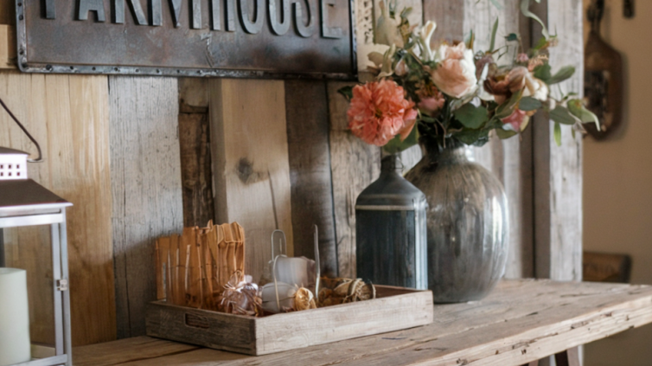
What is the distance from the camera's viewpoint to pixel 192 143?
1734 mm

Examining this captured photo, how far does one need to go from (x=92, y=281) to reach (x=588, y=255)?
10.4 feet

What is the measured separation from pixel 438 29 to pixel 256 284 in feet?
2.82

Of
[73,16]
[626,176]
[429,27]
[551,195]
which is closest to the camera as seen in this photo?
[73,16]

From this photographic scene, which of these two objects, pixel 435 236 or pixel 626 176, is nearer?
pixel 435 236

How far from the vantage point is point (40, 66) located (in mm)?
1488

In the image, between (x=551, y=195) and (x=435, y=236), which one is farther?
(x=551, y=195)

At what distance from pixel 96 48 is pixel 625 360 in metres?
3.43

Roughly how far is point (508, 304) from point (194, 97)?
722 millimetres

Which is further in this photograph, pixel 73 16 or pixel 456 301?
pixel 456 301

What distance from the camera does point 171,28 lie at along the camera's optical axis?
1645mm

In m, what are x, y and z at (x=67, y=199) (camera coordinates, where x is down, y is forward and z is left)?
(0.03, 1.53, 0.42)

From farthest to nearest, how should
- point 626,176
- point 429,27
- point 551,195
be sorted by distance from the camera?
1. point 626,176
2. point 551,195
3. point 429,27

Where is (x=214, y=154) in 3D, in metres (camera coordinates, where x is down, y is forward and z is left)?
(-0.05, 1.76, 0.21)

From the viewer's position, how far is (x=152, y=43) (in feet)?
5.32

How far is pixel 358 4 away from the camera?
201 centimetres

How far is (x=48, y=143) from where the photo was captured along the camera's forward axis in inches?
59.6

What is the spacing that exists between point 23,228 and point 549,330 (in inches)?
35.1

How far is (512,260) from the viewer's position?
2425 mm

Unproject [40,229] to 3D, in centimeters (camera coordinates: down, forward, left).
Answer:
(6, 125, 38)

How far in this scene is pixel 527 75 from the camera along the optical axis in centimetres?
183

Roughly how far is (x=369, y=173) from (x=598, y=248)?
2622 millimetres

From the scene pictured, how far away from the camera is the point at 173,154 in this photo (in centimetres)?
169
